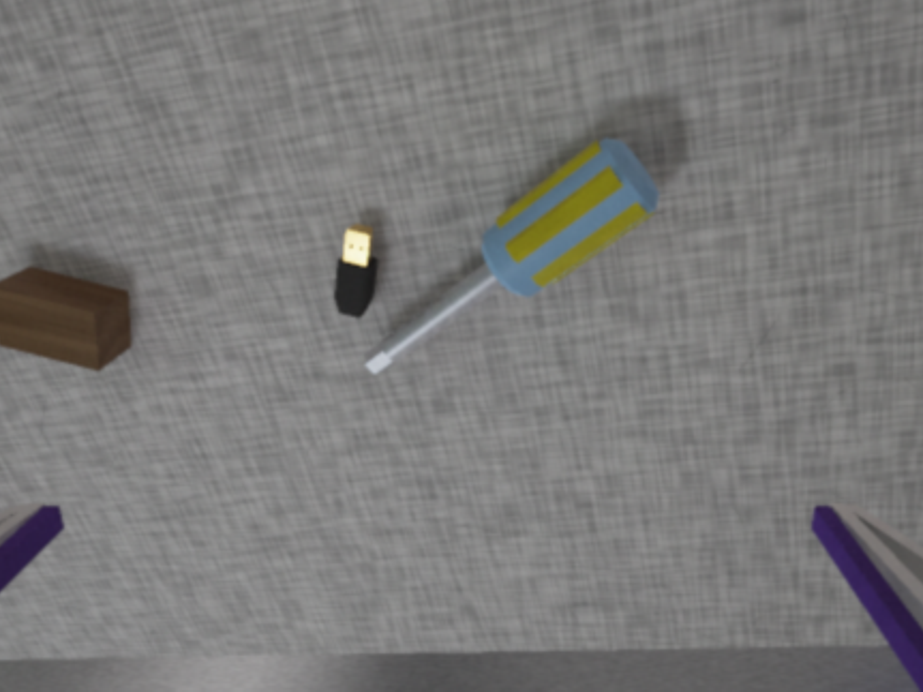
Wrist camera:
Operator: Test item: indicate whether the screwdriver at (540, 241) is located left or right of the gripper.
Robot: Right, no doubt.
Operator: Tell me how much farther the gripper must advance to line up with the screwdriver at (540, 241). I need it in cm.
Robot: Roughly 11.5 cm ahead of the tips.
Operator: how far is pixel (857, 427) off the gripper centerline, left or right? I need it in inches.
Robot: 5.4 in right, approximately.
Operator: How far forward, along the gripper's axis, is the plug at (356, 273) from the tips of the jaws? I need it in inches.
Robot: Approx. 5.6 in.
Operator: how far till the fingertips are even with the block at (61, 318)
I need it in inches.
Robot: Roughly 6.1 in ahead of the tips.
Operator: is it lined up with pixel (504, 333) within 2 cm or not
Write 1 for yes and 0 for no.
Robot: 0
